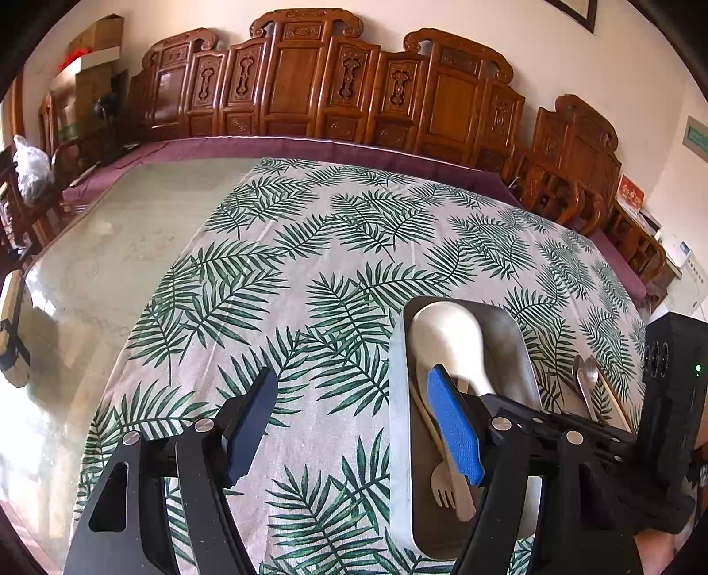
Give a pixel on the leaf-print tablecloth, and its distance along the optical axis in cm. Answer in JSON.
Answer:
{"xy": [310, 248], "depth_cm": 33.8}

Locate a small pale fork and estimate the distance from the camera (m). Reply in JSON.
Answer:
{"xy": [443, 484], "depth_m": 0.159}

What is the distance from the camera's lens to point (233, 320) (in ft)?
0.822

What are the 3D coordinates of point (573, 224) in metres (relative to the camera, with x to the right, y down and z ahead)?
(0.717, -0.251, 0.644)

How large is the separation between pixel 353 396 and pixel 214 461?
16.3 cm

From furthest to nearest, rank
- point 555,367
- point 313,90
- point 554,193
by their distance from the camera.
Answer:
point 313,90 > point 554,193 > point 555,367

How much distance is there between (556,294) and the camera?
36.2 centimetres

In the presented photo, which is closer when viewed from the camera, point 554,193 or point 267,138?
point 554,193

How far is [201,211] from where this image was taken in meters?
0.368

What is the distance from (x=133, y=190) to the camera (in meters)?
0.410

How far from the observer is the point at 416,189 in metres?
0.509

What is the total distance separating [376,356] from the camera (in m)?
0.249

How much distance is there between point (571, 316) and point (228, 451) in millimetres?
470

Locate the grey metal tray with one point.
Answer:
(396,398)

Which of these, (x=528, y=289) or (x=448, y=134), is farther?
(x=448, y=134)

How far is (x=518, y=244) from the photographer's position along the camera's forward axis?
44.3 cm

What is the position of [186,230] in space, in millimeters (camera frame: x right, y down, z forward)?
(-243, -103, 335)

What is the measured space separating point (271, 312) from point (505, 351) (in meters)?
0.236

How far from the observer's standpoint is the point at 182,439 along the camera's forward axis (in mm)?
65

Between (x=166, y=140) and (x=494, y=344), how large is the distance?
5.299 ft
